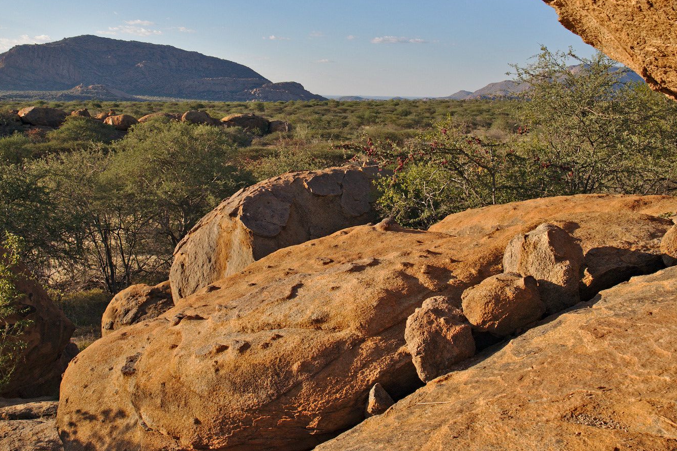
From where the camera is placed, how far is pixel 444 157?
7858 mm

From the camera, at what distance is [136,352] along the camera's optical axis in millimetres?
5320

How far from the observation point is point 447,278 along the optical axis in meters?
4.78

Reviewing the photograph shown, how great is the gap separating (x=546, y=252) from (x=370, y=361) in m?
1.76

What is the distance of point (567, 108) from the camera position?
944cm

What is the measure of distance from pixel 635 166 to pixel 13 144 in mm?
25589

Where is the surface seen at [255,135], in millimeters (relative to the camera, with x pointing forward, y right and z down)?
(33706, -5600, -6083)

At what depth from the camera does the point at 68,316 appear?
11.8 metres

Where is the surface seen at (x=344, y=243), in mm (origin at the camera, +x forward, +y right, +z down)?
(6226, 66, 201)

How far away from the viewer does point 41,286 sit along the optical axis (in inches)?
335

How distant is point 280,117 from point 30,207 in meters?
31.3

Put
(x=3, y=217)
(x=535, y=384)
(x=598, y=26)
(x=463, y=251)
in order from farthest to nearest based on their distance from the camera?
(x=3, y=217)
(x=463, y=251)
(x=535, y=384)
(x=598, y=26)

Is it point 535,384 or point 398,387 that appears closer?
point 535,384

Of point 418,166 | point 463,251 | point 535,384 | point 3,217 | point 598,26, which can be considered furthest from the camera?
point 3,217

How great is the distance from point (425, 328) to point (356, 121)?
33588 millimetres

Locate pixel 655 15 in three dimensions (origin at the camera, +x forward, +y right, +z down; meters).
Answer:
(2.17, 1.39, -0.92)

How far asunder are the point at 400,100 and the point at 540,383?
166 feet

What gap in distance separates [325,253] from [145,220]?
9657 millimetres

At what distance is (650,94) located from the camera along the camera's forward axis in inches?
357

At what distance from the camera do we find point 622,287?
414 centimetres

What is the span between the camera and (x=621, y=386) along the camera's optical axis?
10.1ft

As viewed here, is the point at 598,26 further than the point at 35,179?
No
